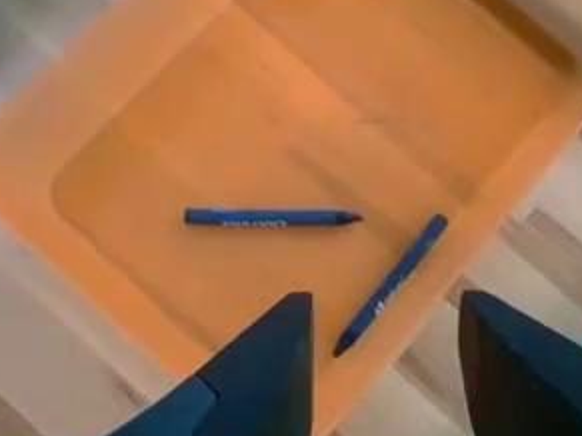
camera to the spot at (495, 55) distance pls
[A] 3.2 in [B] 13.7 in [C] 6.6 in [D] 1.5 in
[B]
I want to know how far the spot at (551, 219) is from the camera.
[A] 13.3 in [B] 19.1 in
[A]
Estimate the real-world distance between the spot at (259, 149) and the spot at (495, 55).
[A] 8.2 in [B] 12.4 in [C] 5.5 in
[C]
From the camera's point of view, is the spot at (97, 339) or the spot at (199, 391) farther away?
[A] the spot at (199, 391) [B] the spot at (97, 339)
[B]
